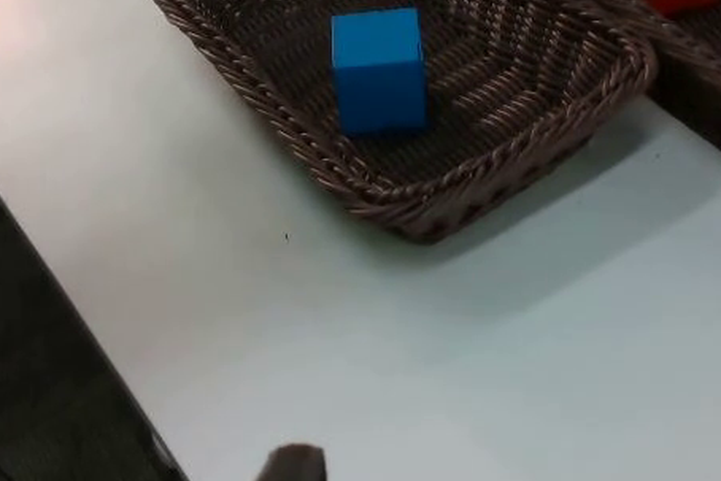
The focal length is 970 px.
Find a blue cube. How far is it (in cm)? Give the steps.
Location: (378, 69)
Endpoints: (372, 11), (384, 131)
Size in pixels = √((384 − 372)² + (131 − 11)²) = 121 px
Actual size ≈ 6.8 cm
Distance = focal length × actual size ÷ size in pixels = 970 × 6.8 ÷ 121 = 54.5 cm
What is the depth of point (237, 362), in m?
0.475
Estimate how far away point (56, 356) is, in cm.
143.6
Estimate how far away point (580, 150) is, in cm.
54.9
